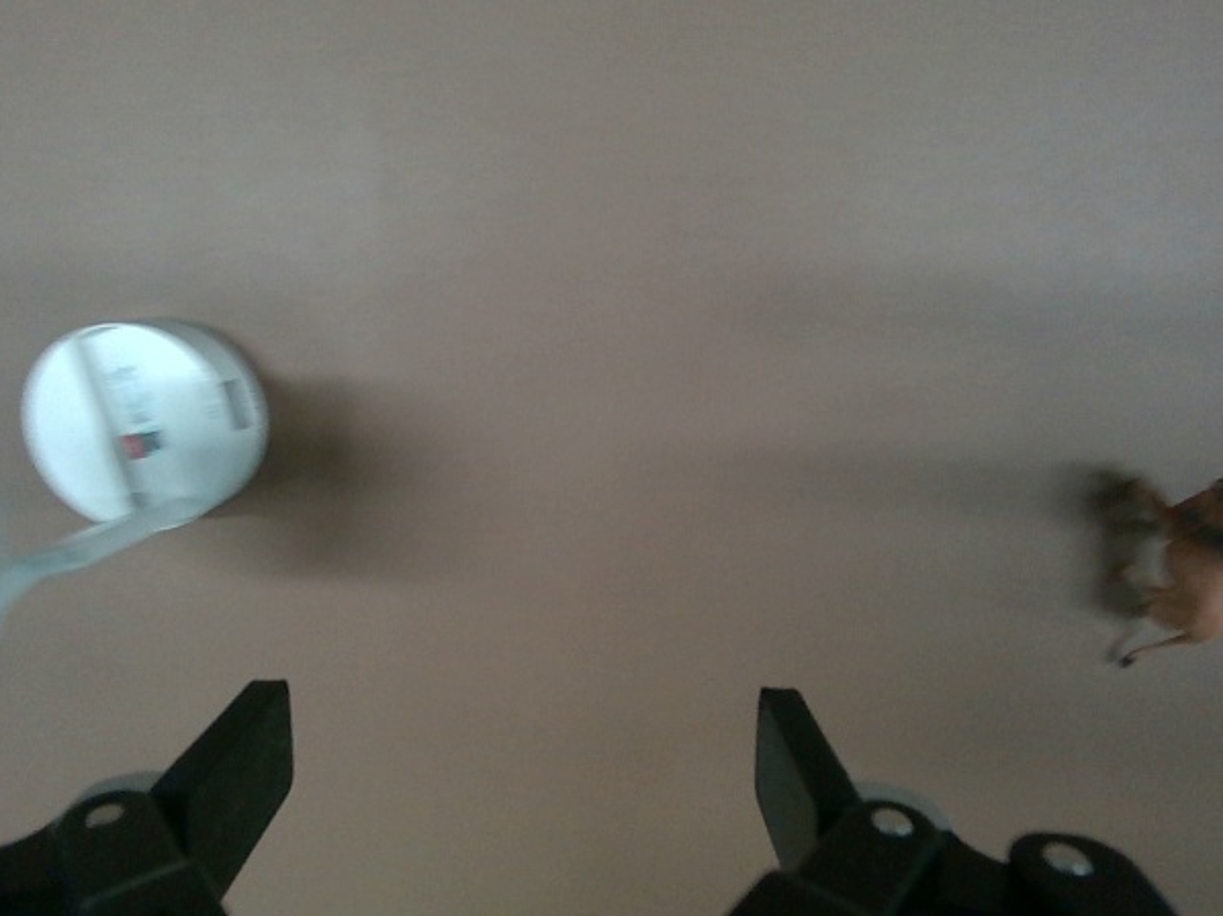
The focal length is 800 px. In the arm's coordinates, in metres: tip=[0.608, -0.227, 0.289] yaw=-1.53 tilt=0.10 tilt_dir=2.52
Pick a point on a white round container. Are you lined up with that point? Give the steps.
White round container: pixel (142, 416)
Spot straight below the gripper: (588, 456)
Offset right in the image ≈ -0.241 m
Offset up in the image ≈ 0.031 m
Image right, in the arm's axes = (cos(yaw), sin(yaw)) = (cos(-1.53), sin(-1.53)) = (0.041, -0.999)
Image up, in the arm's axes = (-sin(yaw), cos(yaw)) = (0.999, 0.041)
Move = offset right · image right + offset up · image up = -0.241 · (0.041, -0.999) + 0.031 · (0.999, 0.041) = (0.021, 0.242) m
New position = tip + move = (0.608, -0.227) + (0.021, 0.242) = (0.629, 0.015) m
Length of the move = √(0.021² + 0.242²) = 0.243 m
Lined up (within 0.02 m)? 0.243 ≥ 0.02, so no
